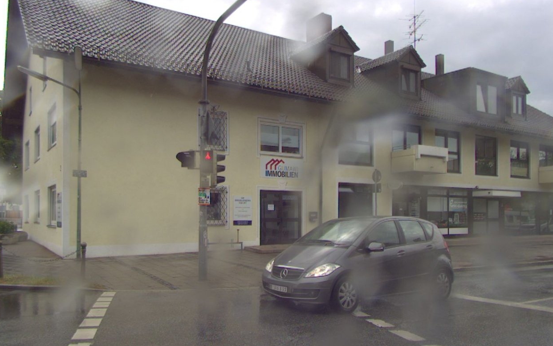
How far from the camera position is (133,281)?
14.2 metres

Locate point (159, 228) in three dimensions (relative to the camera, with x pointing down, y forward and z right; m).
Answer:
(1.85, 14.93, -4.10)

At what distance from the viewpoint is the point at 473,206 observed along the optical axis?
86.1ft

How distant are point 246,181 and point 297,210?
2.84m

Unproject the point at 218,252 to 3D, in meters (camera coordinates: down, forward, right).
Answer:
(2.79, 15.76, -2.13)

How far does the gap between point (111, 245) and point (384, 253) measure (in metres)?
9.54

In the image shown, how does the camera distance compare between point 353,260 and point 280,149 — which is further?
point 280,149

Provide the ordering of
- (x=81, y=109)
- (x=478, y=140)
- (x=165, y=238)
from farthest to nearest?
(x=478, y=140)
(x=165, y=238)
(x=81, y=109)

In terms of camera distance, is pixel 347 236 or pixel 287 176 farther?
pixel 287 176

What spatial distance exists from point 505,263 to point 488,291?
22.8 feet

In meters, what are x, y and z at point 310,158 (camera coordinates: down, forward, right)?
(-0.58, 19.25, 1.38)

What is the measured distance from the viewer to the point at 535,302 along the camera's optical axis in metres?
8.26

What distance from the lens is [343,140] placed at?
819 inches

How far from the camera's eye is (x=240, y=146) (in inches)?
676

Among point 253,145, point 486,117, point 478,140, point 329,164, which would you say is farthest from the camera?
point 478,140

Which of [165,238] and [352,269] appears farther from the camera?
[165,238]

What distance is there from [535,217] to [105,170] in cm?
3357

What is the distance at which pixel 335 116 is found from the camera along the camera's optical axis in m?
20.5

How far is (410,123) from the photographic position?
77.4ft

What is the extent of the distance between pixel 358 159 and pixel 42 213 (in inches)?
550

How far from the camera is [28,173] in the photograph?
20.3 m

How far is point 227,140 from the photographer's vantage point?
16.8 meters

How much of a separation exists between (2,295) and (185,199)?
14.1 metres
